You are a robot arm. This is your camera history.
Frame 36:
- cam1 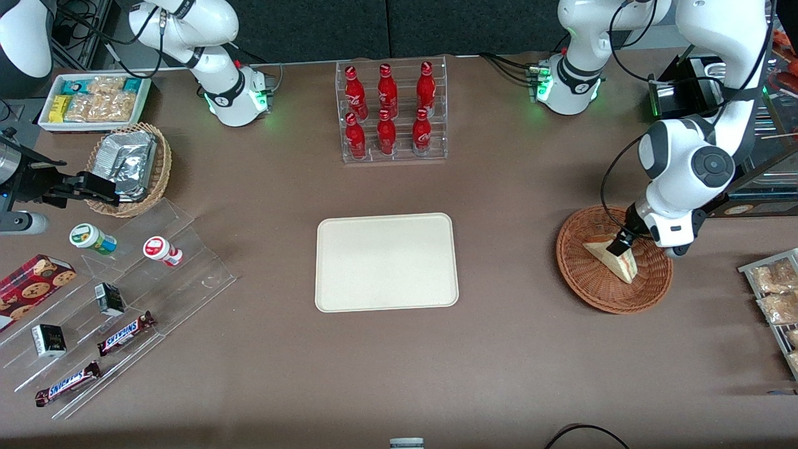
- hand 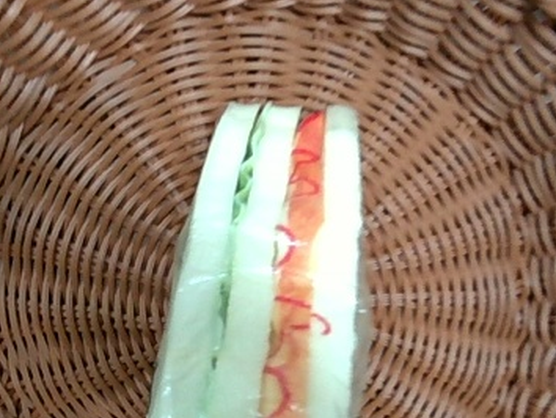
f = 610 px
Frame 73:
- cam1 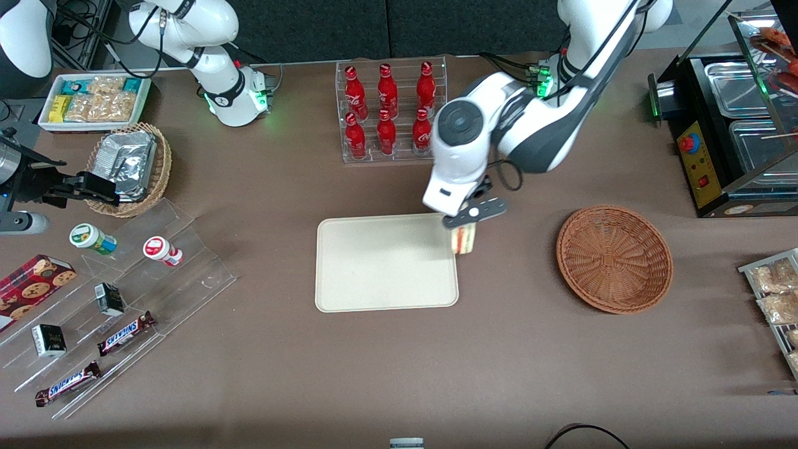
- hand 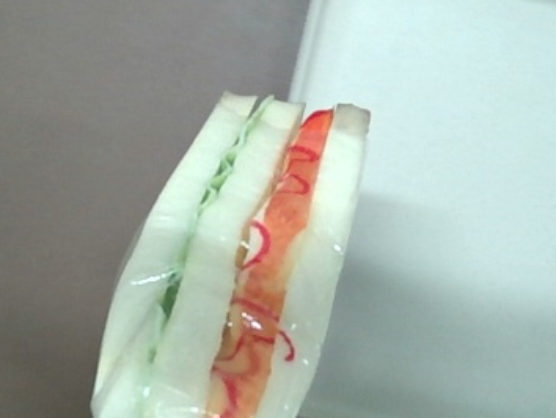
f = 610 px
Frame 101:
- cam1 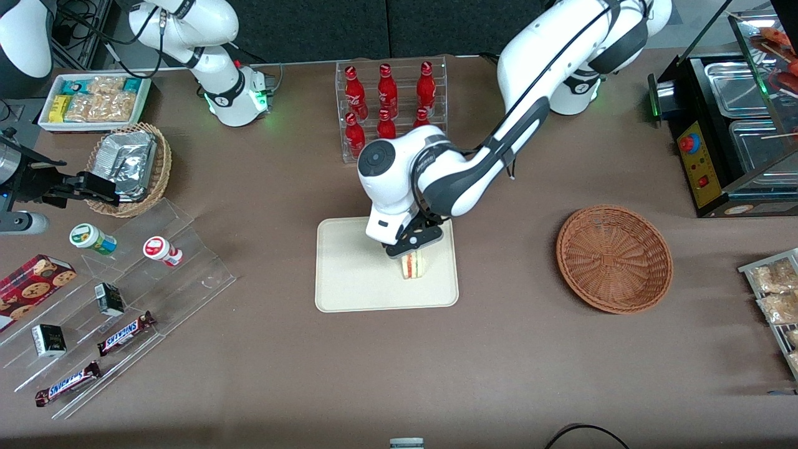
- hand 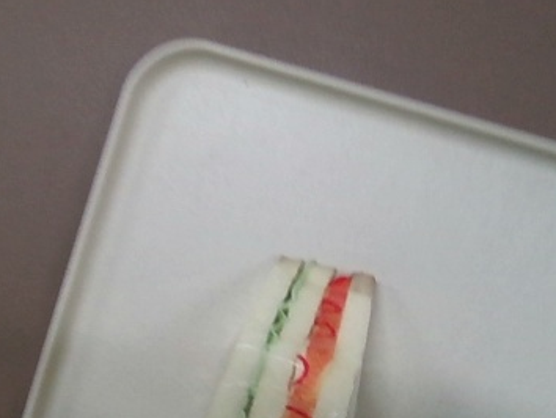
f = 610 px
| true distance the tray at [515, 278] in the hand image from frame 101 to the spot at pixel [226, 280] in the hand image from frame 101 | 13.2 cm |
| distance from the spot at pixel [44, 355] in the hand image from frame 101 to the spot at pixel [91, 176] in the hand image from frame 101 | 9.3 cm |
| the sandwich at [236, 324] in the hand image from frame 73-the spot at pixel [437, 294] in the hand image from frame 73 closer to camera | the sandwich at [236, 324] in the hand image from frame 73 |
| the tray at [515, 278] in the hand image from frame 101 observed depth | 27.9 cm |
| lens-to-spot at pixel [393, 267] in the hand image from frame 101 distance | 28.4 cm |
